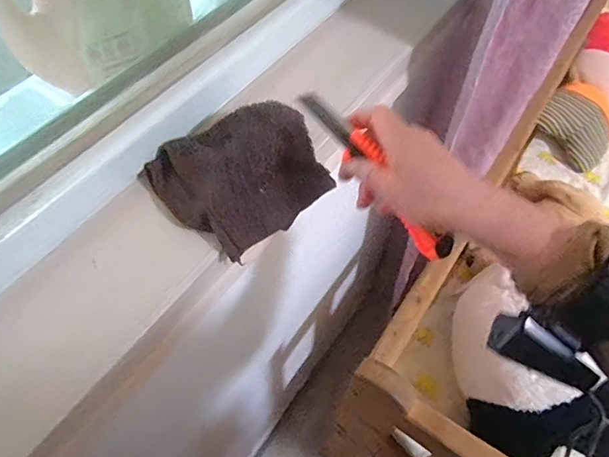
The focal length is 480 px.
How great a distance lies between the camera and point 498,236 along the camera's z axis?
0.322 meters

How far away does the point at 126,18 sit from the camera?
0.455 metres

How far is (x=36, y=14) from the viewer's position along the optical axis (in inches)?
16.78

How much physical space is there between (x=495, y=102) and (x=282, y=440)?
0.901m

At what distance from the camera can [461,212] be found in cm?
32.8

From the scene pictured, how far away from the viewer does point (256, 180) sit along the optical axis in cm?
42.1

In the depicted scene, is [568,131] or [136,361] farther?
[568,131]

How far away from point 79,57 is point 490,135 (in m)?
0.523

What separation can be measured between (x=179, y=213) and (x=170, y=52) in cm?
22.3

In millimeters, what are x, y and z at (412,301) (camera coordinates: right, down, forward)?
(171, 115, 756)

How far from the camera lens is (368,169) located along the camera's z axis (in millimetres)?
379

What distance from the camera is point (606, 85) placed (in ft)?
4.132

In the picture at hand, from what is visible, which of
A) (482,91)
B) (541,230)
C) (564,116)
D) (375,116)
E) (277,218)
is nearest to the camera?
(541,230)

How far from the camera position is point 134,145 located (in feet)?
1.839

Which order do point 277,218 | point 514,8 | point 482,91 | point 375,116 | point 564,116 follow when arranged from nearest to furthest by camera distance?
point 375,116, point 277,218, point 514,8, point 482,91, point 564,116

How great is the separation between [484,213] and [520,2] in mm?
333

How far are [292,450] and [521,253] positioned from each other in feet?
3.246

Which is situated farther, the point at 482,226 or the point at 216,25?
the point at 216,25

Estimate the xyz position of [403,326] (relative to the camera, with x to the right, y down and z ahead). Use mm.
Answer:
(153, 152, 739)

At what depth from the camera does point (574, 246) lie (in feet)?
0.986

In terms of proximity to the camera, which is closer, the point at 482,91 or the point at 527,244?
the point at 527,244

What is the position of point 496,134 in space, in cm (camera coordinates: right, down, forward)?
(26.8, -13.2, 66.6)

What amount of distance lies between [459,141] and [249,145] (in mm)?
388
